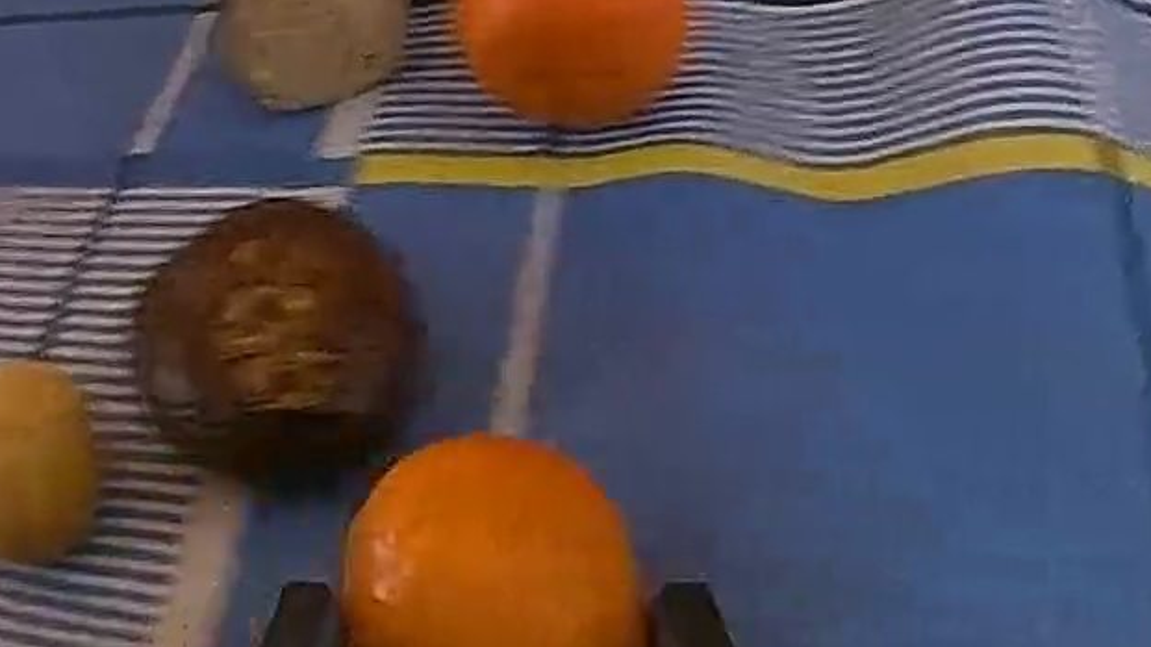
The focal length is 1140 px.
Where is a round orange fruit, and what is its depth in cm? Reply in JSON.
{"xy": [495, 631], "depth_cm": 10.7}
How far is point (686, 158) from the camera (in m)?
0.18
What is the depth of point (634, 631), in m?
0.11
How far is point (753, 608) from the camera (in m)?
0.13
